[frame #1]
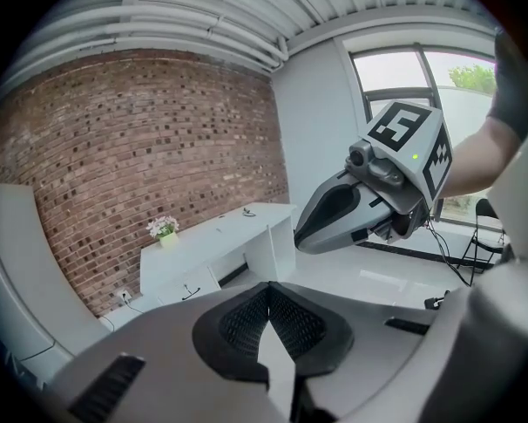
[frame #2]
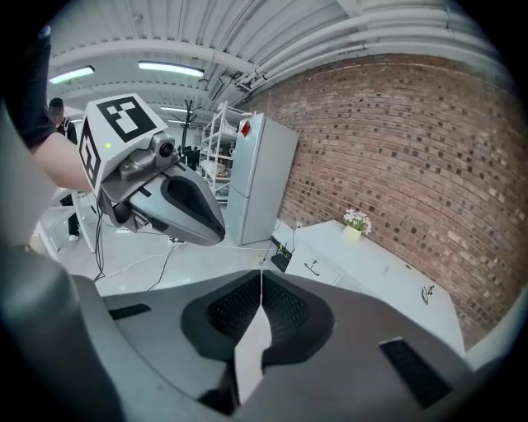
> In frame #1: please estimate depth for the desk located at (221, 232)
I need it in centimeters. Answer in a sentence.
In camera coordinates, the desk located at (221, 232) has a depth of 91.5 centimeters.
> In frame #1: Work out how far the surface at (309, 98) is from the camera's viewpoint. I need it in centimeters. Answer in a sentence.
From the lens, the surface at (309, 98) is about 139.6 centimeters away.
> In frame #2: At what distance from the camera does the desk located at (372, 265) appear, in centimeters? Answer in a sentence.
The desk located at (372, 265) sits 55.7 centimeters from the camera.
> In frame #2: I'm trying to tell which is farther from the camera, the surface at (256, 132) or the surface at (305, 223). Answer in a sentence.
When the surface at (256, 132) and the surface at (305, 223) are compared by camera distance, the farther is the surface at (305, 223).
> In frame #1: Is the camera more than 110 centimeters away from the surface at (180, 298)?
no
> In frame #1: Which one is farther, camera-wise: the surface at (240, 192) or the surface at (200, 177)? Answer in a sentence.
Seen from the camera, of the surface at (240, 192) and the surface at (200, 177) the further one is the surface at (240, 192).
